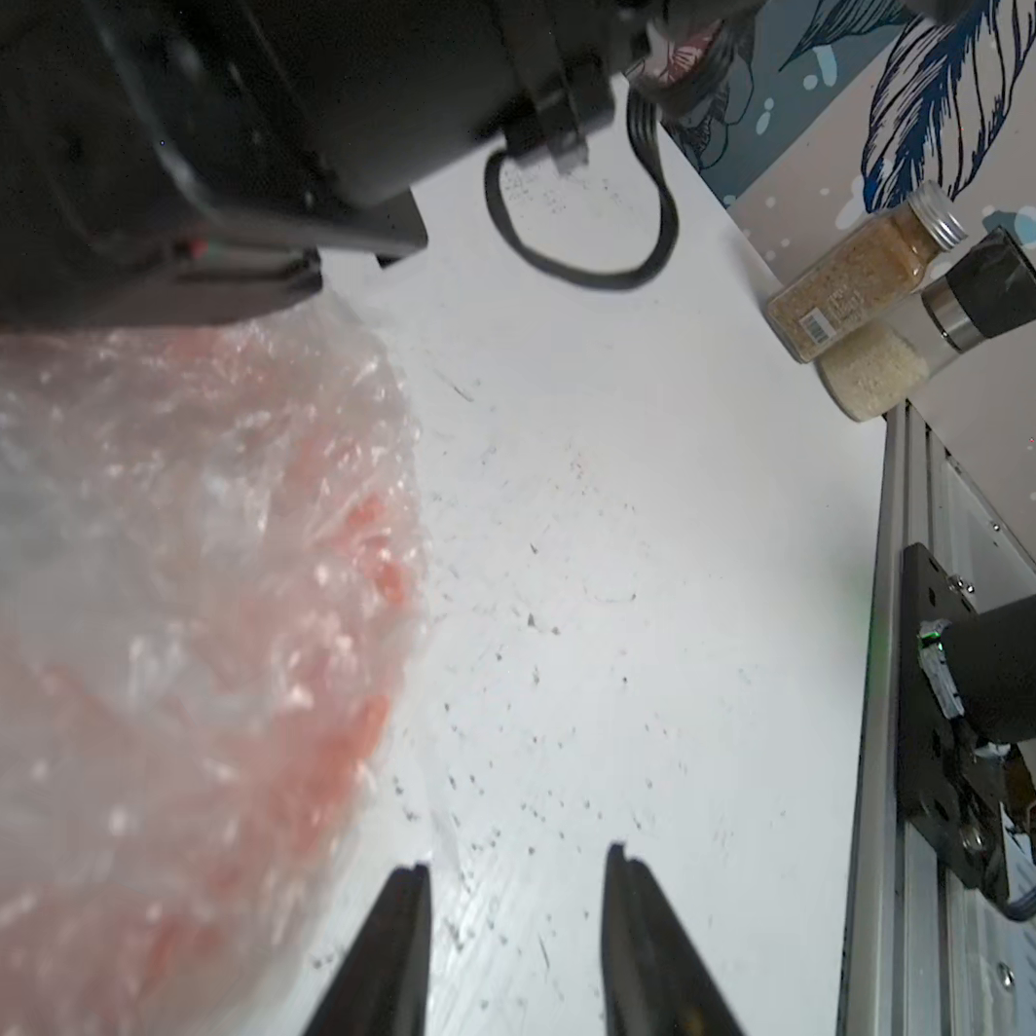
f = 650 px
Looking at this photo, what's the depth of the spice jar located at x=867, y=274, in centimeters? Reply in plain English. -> In camera coordinates, the spice jar located at x=867, y=274 has a depth of 41.5 centimeters.
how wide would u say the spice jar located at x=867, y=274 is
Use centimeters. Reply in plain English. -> The width across the spice jar located at x=867, y=274 works out to 4.8 centimeters.
